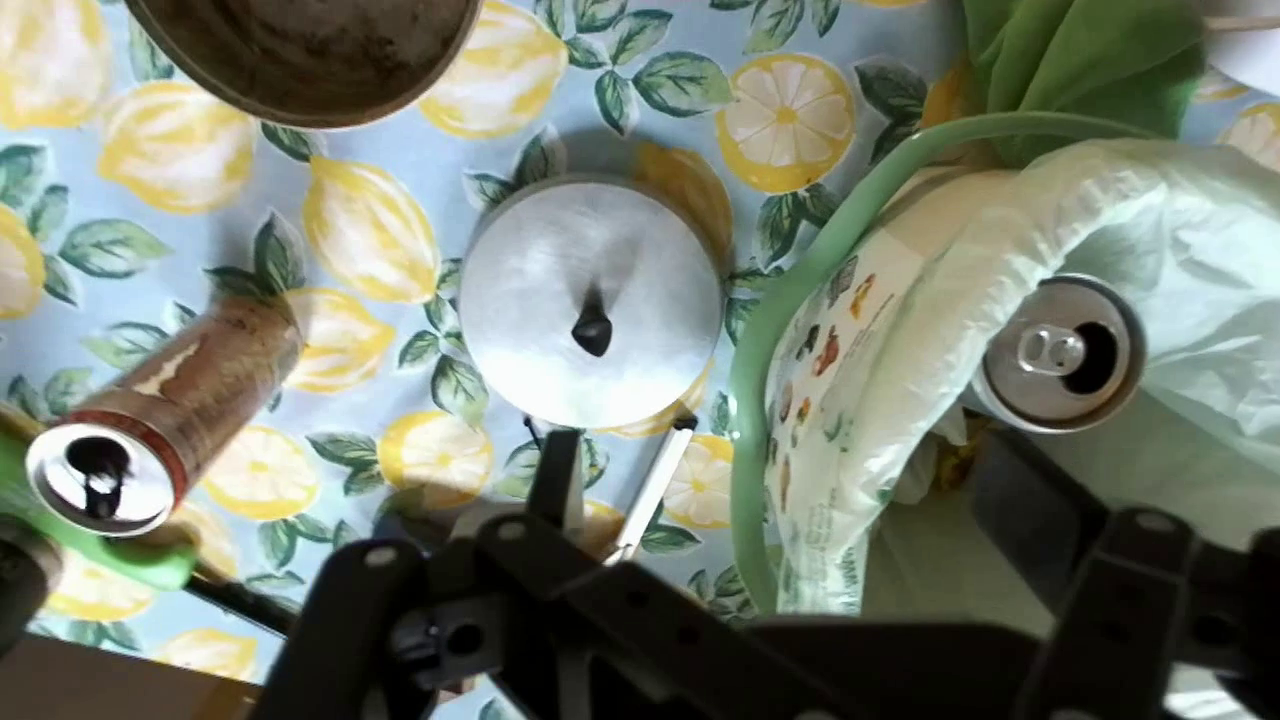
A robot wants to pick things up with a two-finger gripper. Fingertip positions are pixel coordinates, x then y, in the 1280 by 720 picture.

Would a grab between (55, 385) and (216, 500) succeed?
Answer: Yes

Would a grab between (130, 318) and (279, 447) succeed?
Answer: No

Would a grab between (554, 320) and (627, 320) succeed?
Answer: Yes

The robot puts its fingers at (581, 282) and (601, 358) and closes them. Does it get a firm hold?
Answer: Yes

